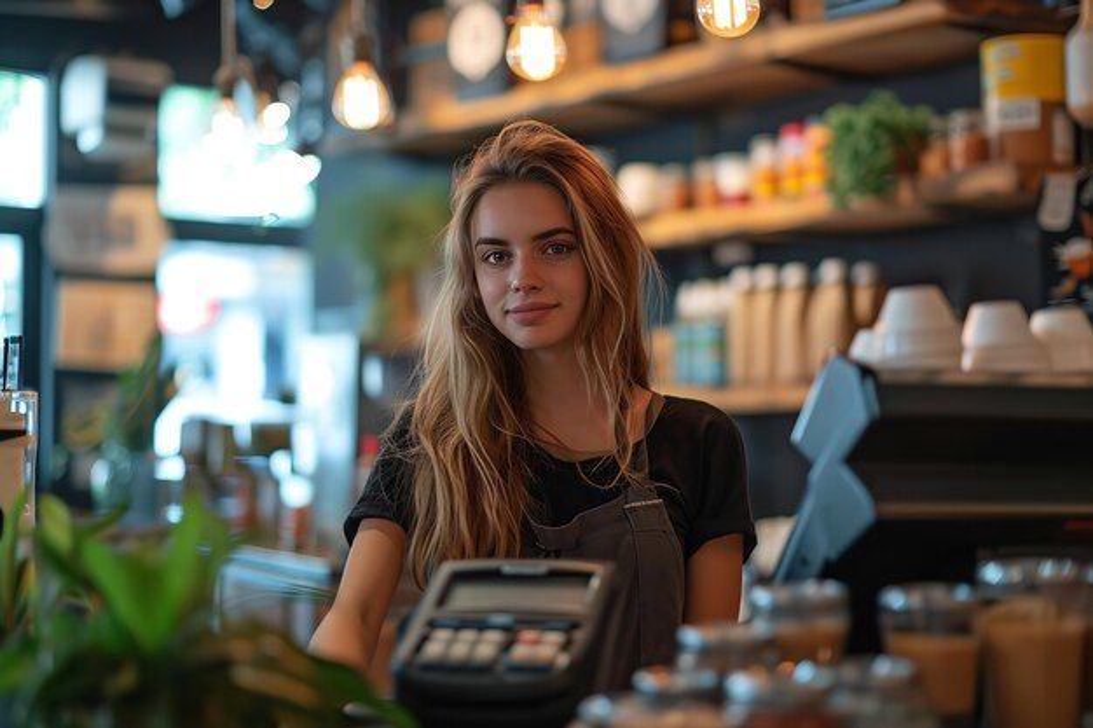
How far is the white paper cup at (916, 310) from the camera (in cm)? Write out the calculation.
Opposite edges: (875, 325), (958, 323)
Actual size ≈ 17.2 cm
Apparent size = sqrt((958 - 875)^2 + (325 - 323)^2) = 83 px
Focal length ≈ 1640 px
Depth = focal length * actual size / apparent size = 1640 * 17.2 / 83 = 339.9 cm
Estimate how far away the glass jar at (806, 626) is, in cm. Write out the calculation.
Opposite edges: (750, 620), (850, 620)
Actual size ≈ 9.7 cm
Apparent size = 850 - 750 = 100 px
Depth = focal length * actual size / apparent size = 1640 * 9.7 / 100 = 159.1 cm
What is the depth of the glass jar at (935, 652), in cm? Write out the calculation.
Opposite edges: (949, 583), (949, 724)
Actual size ≈ 13.7 cm
Apparent size = 724 - 583 = 141 px
Depth = focal length * actual size / apparent size = 1640 * 13.7 / 141 = 159.3 cm
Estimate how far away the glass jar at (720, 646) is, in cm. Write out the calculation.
Opposite edges: (676, 659), (777, 654)
Actual size ≈ 8.9 cm
Apparent size = sqrt((777 - 676)^2 + (659 - 654)^2) = 101 px
Depth = focal length * actual size / apparent size = 1640 * 8.9 / 101 = 144.5 cm
